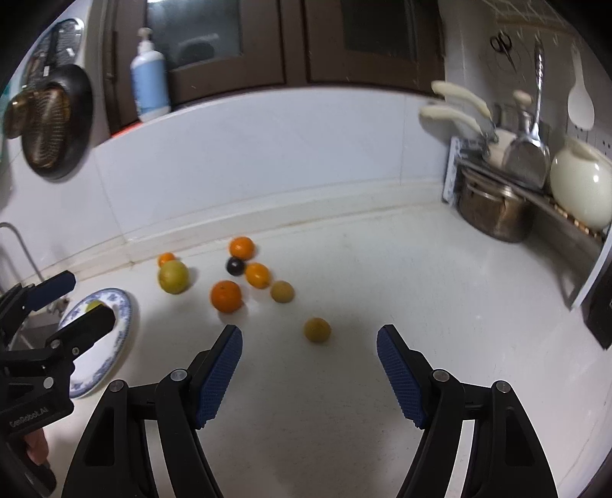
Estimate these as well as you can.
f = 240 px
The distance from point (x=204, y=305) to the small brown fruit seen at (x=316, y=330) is 16.2 cm.
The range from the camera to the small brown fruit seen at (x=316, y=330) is 23.3 cm.
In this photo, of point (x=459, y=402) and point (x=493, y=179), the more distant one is point (x=493, y=179).
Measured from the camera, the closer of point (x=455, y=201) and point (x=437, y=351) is point (x=437, y=351).
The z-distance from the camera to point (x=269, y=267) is 34.7 cm.
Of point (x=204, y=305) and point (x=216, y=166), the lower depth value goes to point (x=204, y=305).
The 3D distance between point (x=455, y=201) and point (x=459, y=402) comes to 55.7 cm.
